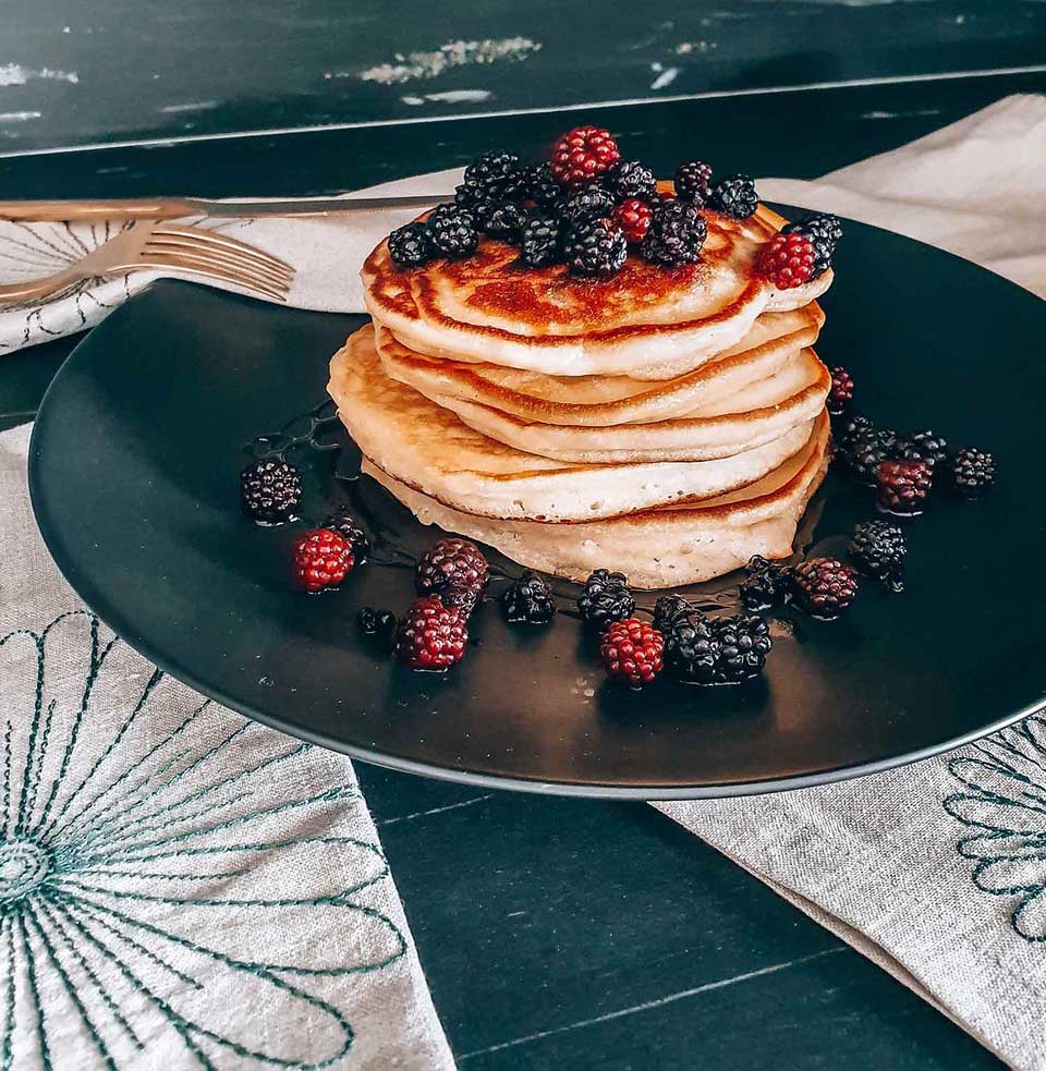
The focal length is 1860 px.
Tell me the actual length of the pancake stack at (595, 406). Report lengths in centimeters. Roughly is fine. 12 cm
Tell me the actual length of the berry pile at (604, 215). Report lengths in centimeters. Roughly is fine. 11 cm
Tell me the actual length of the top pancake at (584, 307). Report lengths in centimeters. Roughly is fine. 11 cm
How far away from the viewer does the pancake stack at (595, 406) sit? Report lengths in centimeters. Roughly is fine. 44 cm
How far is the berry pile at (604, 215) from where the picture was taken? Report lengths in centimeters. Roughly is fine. 45 cm
